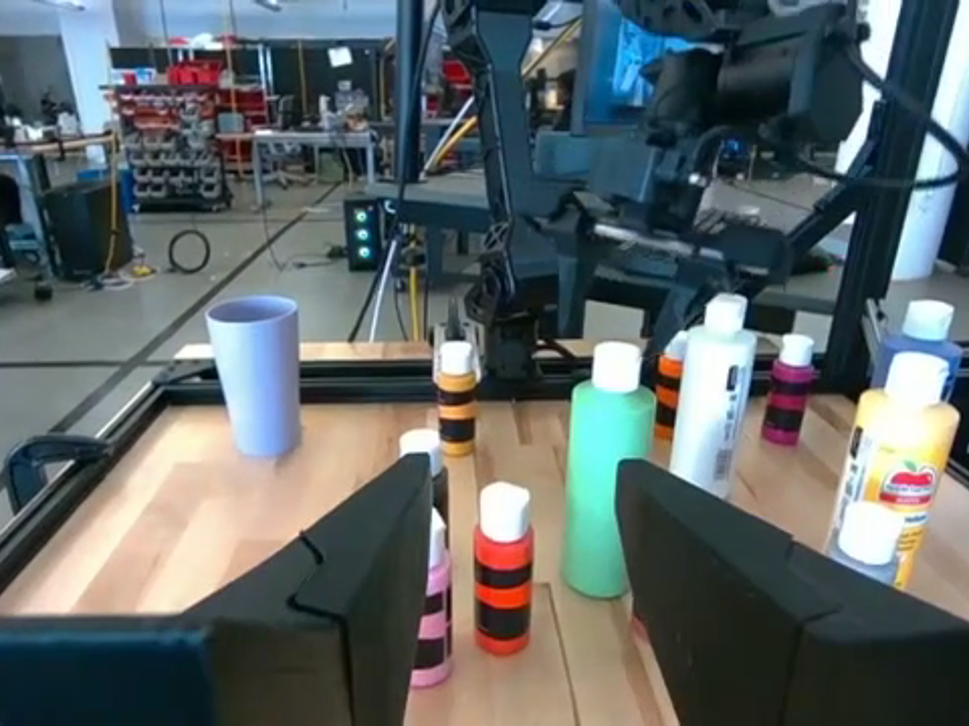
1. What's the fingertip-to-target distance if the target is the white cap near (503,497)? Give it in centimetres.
The gap between the jaw tips and the white cap near (503,497) is about 24.7 centimeters.
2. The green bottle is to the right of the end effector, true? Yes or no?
yes
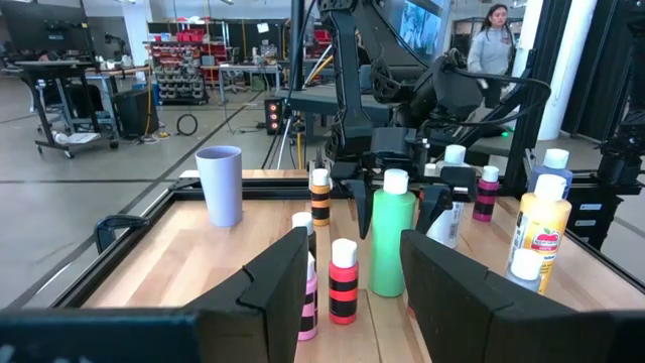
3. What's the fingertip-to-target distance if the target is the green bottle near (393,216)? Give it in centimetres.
The gap between the jaw tips and the green bottle near (393,216) is about 28.3 centimeters.
